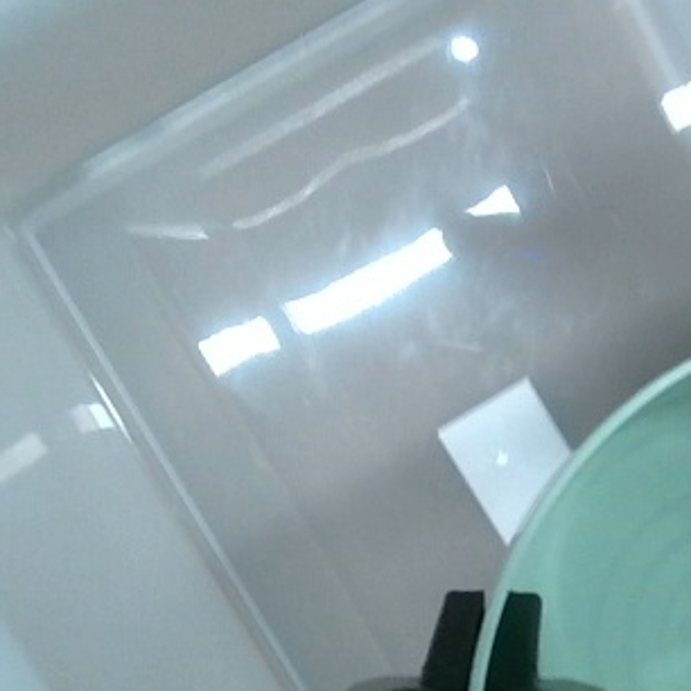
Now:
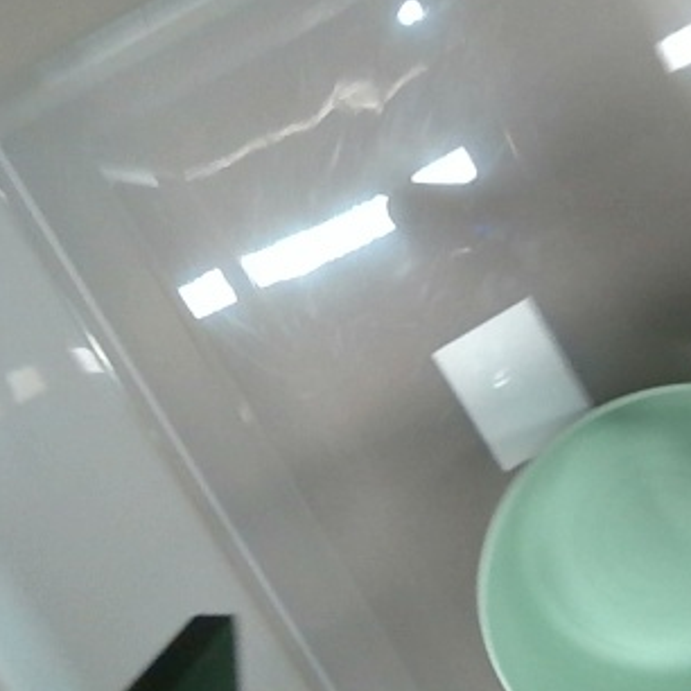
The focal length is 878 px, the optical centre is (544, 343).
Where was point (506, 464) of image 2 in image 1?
[505, 537]
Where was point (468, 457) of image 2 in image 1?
[467, 534]
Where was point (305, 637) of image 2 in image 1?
out of view
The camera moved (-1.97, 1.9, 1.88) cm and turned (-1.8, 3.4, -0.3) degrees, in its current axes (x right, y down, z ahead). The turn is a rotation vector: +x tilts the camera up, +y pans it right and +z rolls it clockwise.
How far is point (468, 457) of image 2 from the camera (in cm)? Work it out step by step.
Match in image 1: (467, 534)
Lens distortion: small
Without the rotation = (467, 534) rotated by (1.8, -3.4, 0.3) degrees = (414, 506)
Shift in x = 414 − 468 = -54 px
Pixels from centre = 414 − 544 = -130 px
Depth = (focal length × move right − pixels from centre × move ahead) / shift = (878 × (-1.97) − (-130) × 1.88) / (-54) = (-1729.66 − (-244.4)) / (-54) = -1485.26 / (-54) = 27.5 cm
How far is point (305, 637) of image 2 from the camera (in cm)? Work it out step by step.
Match in image 1: out of view, so can't triangulate
Depth by eye ≈ 28.4 cm
